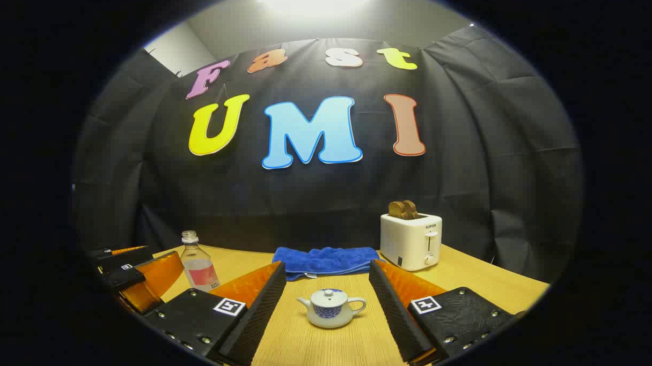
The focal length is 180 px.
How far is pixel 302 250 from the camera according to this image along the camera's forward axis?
56.1 centimetres

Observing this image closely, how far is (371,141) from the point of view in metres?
0.600

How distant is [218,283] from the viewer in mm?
191

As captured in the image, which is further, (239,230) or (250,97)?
(250,97)

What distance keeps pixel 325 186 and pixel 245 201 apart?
29.6 cm

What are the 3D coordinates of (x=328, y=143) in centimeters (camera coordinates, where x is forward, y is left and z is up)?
(58.6, -1.0, 15.6)

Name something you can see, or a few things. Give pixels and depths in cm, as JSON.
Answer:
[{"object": "folded blue towel", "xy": [325, 260], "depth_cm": 42.6}, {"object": "bottle", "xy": [198, 264], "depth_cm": 17.5}, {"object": "small white-and-blue teapot", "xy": [330, 308], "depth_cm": 17.2}, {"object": "white toaster", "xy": [411, 241], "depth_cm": 35.3}]

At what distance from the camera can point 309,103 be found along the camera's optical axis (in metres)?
0.617

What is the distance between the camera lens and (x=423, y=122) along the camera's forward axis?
2.070ft

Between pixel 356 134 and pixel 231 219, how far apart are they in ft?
1.948

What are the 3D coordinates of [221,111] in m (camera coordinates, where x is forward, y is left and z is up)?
(0.591, 0.454, 0.365)

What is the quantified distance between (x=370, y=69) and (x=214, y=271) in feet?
3.344

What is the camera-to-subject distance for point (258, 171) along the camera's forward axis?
578 mm

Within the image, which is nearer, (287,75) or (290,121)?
(290,121)

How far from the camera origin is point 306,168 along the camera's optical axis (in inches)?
22.74

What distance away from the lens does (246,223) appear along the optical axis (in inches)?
22.27

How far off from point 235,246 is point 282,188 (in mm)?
327
